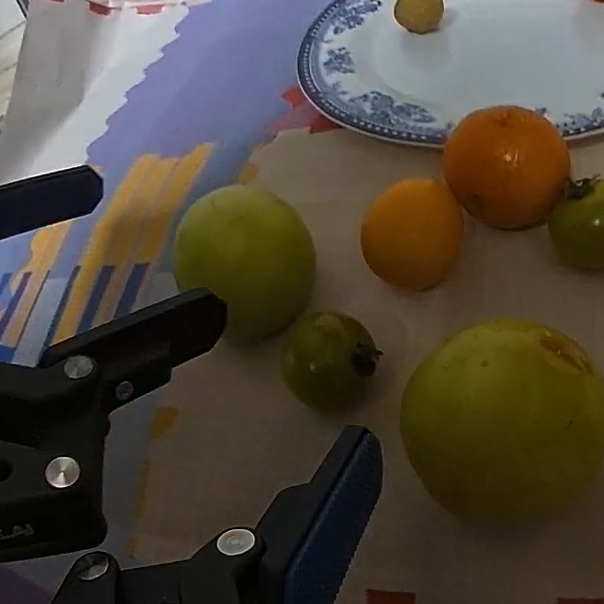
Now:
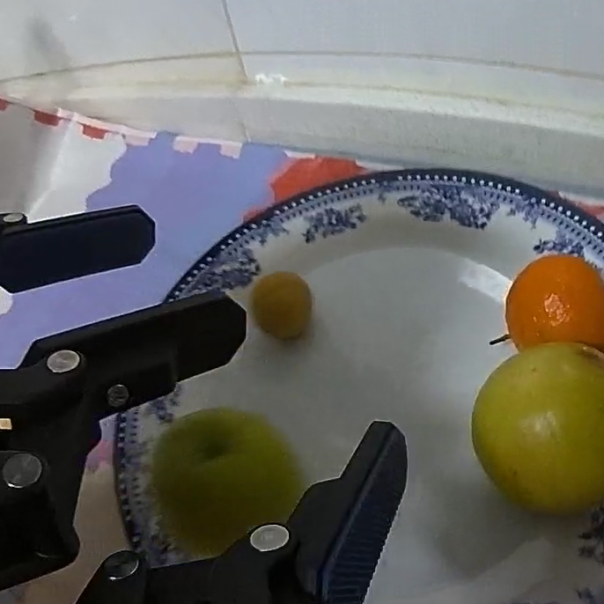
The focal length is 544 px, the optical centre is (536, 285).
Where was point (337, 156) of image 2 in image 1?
out of view
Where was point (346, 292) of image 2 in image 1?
[454, 0]
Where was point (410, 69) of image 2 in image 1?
out of view
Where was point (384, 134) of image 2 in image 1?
out of view
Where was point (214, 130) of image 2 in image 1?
out of view
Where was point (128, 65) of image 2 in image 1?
out of view
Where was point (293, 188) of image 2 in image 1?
out of view
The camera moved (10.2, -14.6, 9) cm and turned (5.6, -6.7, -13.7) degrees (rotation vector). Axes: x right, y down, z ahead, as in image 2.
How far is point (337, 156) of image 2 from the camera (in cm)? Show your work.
In image 1: out of view, so can't triangulate
Depth ≈ 26.6 cm
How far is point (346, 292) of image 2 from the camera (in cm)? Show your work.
In image 1: (454, 0)
Lens distortion: too large to triangulate
Depth ≈ 21.5 cm
